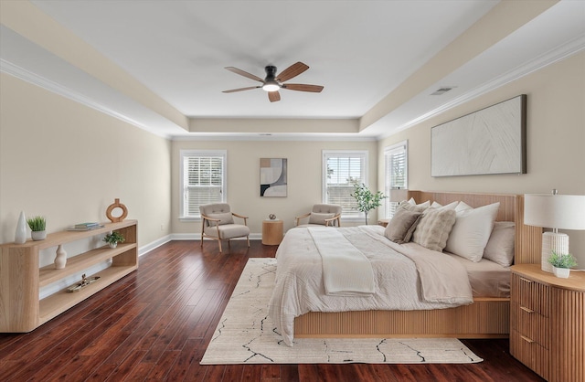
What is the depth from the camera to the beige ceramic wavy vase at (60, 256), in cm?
313.9
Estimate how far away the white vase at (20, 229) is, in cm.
270.1
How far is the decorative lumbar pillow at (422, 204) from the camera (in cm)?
425.8
